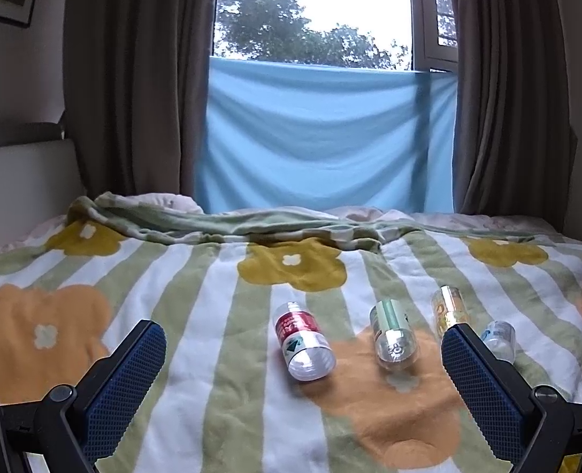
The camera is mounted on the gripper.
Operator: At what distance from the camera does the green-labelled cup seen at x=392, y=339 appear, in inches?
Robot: Relative to the camera, the green-labelled cup seen at x=392, y=339 sits at a depth of 16.6in.
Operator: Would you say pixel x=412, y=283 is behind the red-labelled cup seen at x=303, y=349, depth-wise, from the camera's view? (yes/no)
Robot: yes
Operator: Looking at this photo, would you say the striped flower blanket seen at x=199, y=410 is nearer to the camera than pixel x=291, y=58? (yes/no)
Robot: yes
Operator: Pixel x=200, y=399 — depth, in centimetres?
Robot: Looking through the camera, pixel x=200, y=399 is about 35.8cm away.
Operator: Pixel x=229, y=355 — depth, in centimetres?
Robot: Measured from the camera, pixel x=229, y=355 is 45.0cm away.
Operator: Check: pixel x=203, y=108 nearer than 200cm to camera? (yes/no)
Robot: yes
